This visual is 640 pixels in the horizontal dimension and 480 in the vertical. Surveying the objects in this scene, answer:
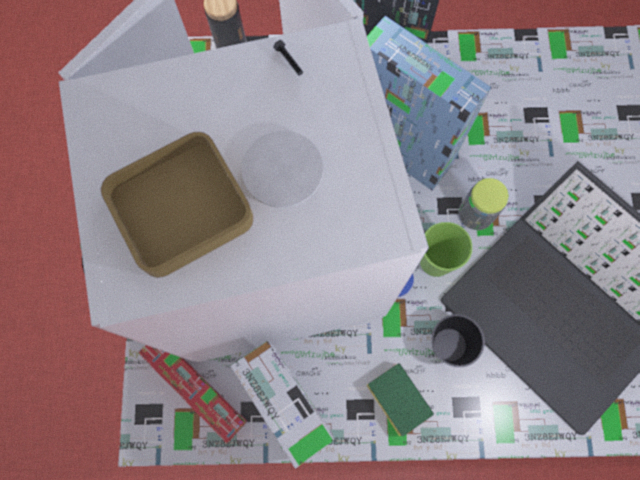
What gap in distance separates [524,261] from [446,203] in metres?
0.176

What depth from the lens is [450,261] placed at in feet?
3.659

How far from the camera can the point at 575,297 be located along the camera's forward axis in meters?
1.086

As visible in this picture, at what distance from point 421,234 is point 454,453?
0.552 m

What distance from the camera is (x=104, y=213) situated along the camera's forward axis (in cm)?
64.7

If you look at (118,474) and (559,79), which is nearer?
(559,79)

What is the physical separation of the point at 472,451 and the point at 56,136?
165.7 cm

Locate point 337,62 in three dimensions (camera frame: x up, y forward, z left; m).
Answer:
(0.201, 0.692, -0.020)

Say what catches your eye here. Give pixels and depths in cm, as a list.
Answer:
- bolt (287, 56): 68.3 cm

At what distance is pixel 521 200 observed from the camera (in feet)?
3.770

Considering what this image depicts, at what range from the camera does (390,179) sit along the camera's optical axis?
2.143ft

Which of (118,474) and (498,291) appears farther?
(118,474)

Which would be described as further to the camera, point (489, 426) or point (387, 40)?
point (489, 426)

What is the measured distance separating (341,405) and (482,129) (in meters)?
0.588

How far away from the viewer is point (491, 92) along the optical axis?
3.968ft

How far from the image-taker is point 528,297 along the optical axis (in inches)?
42.84

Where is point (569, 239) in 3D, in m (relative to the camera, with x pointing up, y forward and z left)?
(0.001, 1.064, -0.434)

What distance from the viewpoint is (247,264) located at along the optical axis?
2.068 feet
